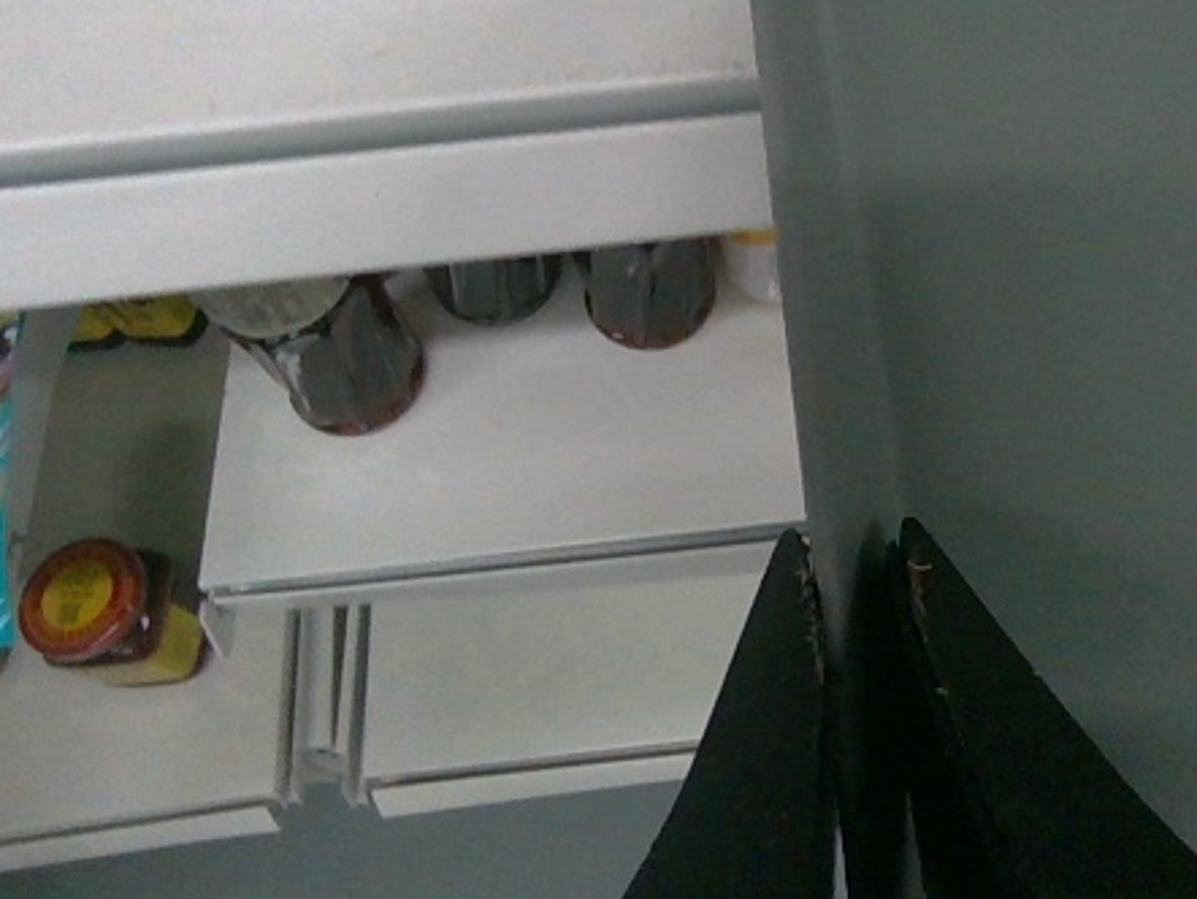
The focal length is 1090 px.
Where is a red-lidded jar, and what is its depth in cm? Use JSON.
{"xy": [109, 613], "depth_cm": 63.3}
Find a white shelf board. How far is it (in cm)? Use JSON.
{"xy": [548, 445], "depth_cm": 51.9}
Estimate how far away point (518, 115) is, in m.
0.24
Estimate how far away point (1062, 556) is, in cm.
10.3
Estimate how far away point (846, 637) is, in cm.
8.9
